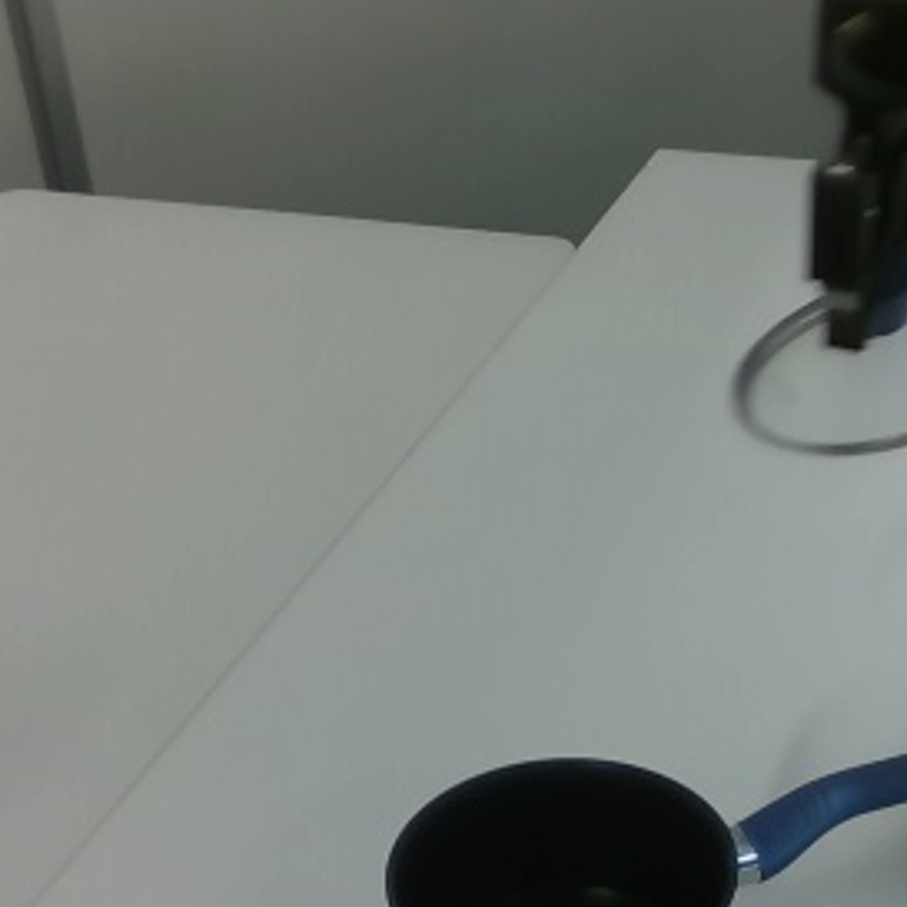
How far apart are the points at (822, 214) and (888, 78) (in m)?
0.067
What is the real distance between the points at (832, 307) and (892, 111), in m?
0.100
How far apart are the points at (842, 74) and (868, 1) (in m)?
0.036
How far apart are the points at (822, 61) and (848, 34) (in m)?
0.026
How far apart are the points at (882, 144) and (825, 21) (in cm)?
6.3
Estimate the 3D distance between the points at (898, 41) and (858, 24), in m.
0.020
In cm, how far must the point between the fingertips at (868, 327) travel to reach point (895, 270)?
3.5
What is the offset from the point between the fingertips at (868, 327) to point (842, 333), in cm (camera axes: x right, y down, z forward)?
-1.9, 1.0, -3.5
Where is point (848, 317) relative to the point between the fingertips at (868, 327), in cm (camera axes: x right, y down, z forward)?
-1.7, 0.3, -4.3
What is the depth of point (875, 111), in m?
0.944
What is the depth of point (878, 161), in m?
0.952
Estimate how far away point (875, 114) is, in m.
0.945
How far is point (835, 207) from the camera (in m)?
0.946
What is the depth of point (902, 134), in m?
0.969
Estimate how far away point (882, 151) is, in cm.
95.1
